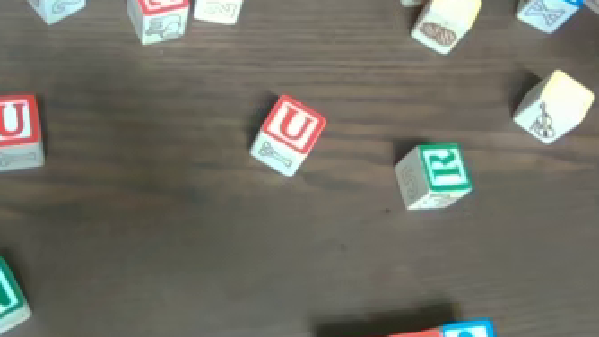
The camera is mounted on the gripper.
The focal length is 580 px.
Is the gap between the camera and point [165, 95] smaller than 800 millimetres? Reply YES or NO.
YES

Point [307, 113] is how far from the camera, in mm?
Depth: 348 millimetres.

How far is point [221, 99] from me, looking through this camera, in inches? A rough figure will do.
I'd say 15 inches.

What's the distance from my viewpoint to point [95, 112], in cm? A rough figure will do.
Close to 34 centimetres.

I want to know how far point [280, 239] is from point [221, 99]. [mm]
It comes to 97 millimetres.

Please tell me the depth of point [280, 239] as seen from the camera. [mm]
About 343 millimetres from the camera.

